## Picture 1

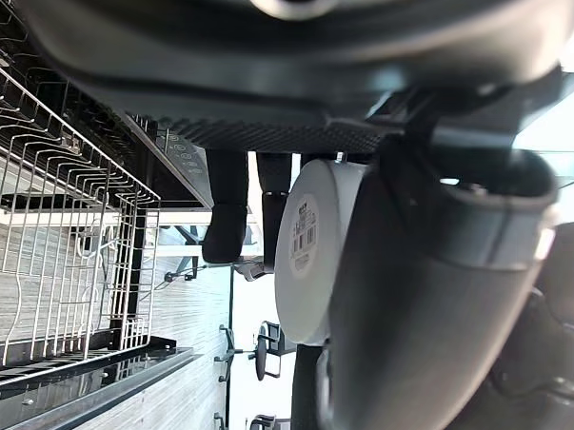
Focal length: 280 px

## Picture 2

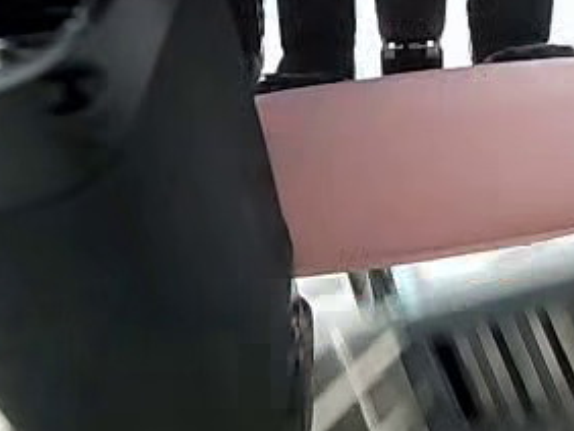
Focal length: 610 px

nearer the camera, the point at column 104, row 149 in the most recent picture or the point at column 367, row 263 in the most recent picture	the point at column 104, row 149 in the most recent picture
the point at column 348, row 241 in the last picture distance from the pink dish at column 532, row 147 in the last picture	3 cm
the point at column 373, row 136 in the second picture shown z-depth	8 cm
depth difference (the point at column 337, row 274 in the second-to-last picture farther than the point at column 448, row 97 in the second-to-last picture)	2 cm
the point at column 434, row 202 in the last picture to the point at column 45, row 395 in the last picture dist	5 cm
